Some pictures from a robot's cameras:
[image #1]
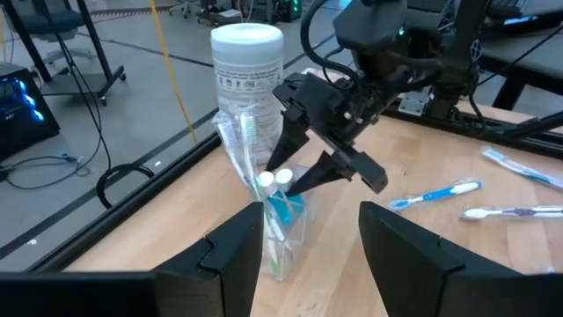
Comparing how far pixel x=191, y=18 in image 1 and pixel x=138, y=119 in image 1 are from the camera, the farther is pixel x=191, y=18 in image 1.
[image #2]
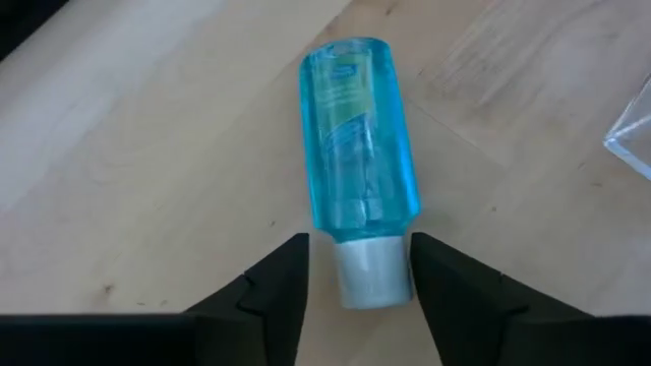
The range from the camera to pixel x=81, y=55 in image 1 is 2.94 m.
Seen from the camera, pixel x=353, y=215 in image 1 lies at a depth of 0.42 m.
